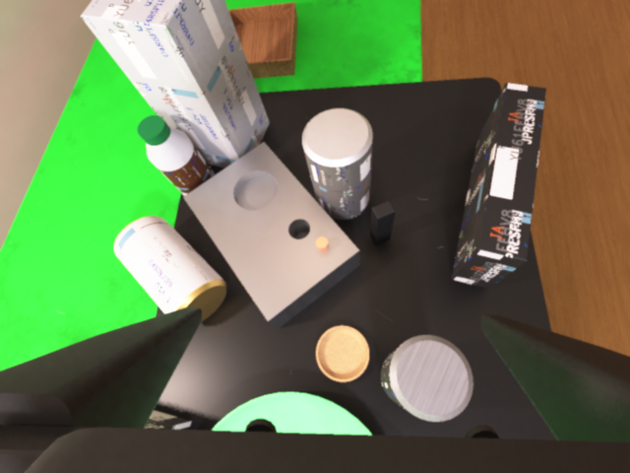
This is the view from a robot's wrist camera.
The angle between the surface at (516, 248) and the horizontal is 0 degrees.
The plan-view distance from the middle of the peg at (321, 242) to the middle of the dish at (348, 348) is 103mm.
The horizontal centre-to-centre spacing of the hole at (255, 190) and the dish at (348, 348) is 196mm.
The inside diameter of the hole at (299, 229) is 24mm.
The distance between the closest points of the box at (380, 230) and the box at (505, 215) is 74mm.
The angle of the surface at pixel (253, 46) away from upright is 90 degrees.
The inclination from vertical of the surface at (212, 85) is 0 degrees.
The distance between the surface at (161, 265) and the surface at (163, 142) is 131mm.
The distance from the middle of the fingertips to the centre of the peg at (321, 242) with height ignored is 110mm.
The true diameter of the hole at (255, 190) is 51mm.
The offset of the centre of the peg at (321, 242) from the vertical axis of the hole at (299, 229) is 33mm.
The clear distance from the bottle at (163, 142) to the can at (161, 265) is 45mm.
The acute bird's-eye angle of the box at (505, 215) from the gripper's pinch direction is 74 degrees.
